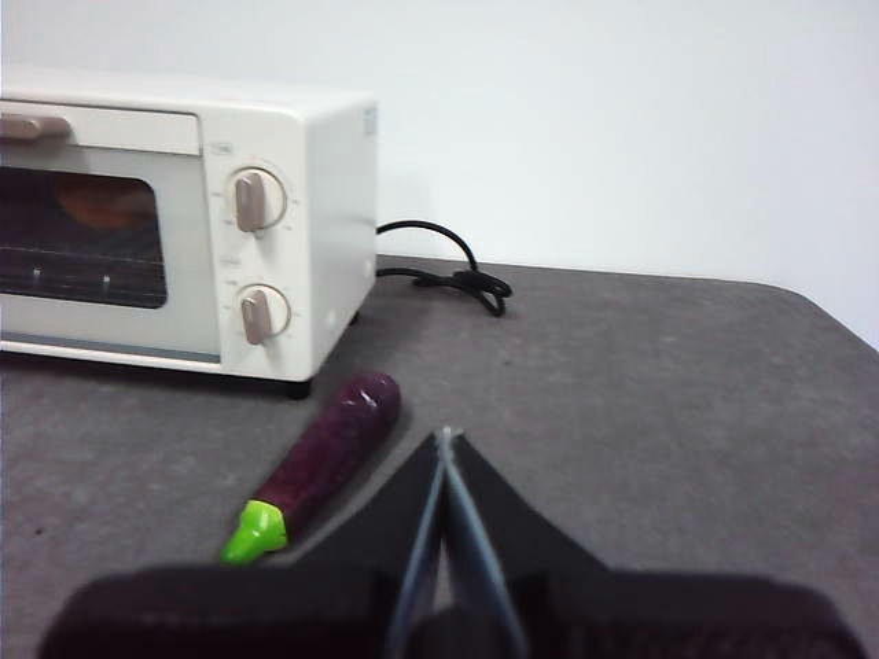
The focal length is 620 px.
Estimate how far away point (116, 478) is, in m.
0.365
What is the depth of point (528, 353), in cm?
56.5
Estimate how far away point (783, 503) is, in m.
0.392
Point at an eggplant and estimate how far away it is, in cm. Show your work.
Location: (323, 460)
Endpoints: (288, 453), (336, 494)
Span in the image = √((336 - 288)² + (494 - 453)²) = 63 px
Real span ≈ 3.5 cm
Depth = focal length × real span / span in the image = 620 × 3.5 / 63 = 34.4 cm
